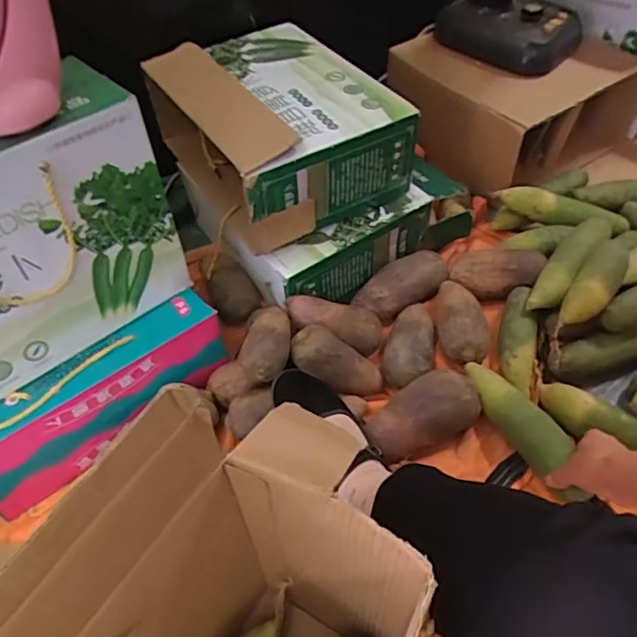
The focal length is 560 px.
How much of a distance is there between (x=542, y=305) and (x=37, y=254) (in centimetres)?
65.8

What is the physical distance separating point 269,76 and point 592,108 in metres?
0.583

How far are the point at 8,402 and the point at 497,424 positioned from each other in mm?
595

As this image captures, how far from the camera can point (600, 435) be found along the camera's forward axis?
2.042 ft

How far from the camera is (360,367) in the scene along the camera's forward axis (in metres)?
0.762

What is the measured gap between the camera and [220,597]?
465 mm

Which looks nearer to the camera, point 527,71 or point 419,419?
point 419,419

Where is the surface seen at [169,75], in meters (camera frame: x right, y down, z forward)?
(-0.215, -0.350, 0.802)

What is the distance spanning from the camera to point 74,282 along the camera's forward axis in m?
0.625

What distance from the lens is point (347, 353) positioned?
75.4 centimetres

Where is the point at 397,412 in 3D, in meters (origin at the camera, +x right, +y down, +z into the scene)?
(0.100, 0.118, 0.700)

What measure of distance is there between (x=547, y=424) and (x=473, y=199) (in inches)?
18.23

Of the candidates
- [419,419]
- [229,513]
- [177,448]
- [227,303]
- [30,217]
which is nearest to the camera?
[177,448]

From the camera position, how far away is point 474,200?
1.009m

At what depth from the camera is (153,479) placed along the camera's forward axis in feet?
0.861

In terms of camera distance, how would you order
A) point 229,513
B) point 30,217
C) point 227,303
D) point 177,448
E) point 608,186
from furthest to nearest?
point 608,186 → point 227,303 → point 30,217 → point 229,513 → point 177,448

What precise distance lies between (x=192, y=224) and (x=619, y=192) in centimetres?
77.9

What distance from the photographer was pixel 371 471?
58.6cm

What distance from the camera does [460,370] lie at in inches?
31.54

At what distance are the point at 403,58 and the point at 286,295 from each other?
0.596 metres

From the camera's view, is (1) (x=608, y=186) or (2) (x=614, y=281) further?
(1) (x=608, y=186)

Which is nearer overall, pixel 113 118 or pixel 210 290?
pixel 113 118

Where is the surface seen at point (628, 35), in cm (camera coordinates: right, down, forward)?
(58.5, -53.4, 104.9)
